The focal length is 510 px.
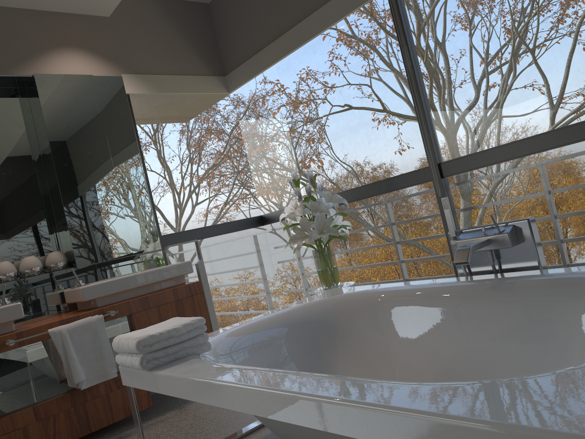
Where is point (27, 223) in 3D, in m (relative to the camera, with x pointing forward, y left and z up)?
(3.42, 1.79, -0.06)

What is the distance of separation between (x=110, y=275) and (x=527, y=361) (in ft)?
8.77

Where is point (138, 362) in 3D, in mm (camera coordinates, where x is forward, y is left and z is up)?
(1910, 580, -556)

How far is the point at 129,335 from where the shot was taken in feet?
6.77

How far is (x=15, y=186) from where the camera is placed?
3.42 metres

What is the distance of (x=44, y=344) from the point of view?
279cm

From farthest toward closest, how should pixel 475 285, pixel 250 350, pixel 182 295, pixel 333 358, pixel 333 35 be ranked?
pixel 333 35 > pixel 182 295 > pixel 333 358 > pixel 250 350 > pixel 475 285

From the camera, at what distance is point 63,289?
10.8ft

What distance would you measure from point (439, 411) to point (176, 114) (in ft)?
31.7

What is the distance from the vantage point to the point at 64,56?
11.7 feet

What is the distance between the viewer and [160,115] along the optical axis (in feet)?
31.9

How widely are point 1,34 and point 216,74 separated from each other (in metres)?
1.63

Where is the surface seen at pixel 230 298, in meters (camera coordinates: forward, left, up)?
(9.34, 1.14, -1.55)

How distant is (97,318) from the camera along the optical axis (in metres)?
2.86

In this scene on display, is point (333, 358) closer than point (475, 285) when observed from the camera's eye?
No

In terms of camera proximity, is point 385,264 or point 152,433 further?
point 385,264

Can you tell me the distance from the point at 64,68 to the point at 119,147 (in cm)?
65

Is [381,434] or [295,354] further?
[295,354]

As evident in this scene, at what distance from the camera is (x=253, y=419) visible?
8.49ft

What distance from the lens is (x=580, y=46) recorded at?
12.8 ft

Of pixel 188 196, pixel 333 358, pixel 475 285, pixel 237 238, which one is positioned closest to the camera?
pixel 475 285

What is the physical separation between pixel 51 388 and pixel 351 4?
2.91m

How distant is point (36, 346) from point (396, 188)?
2311 mm
